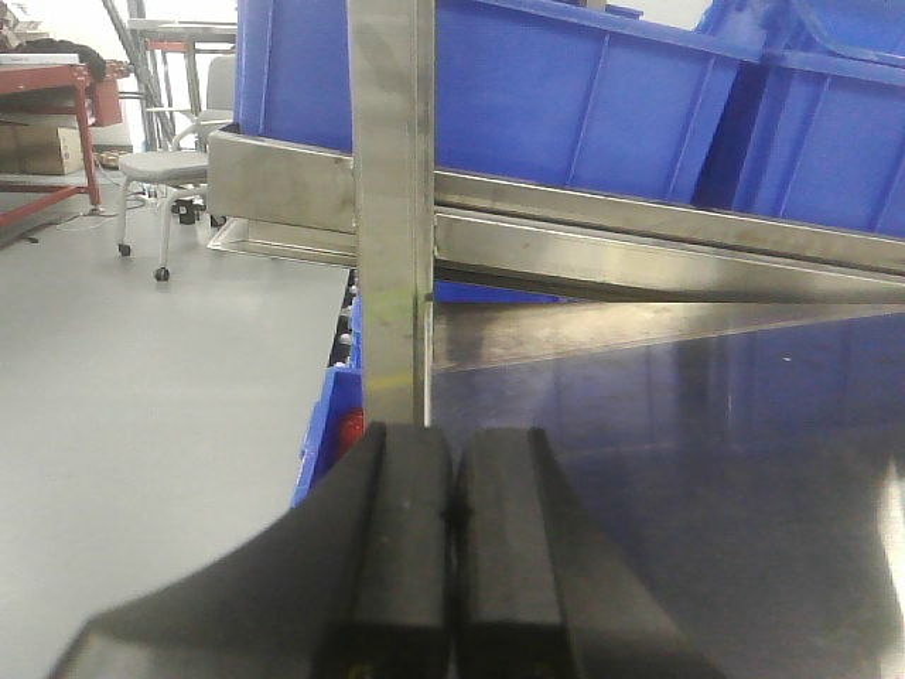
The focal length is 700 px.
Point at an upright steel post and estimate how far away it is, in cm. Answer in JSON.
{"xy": [392, 212], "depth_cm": 55.9}
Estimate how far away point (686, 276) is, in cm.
60.6
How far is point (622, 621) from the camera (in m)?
0.069
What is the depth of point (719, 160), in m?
0.725
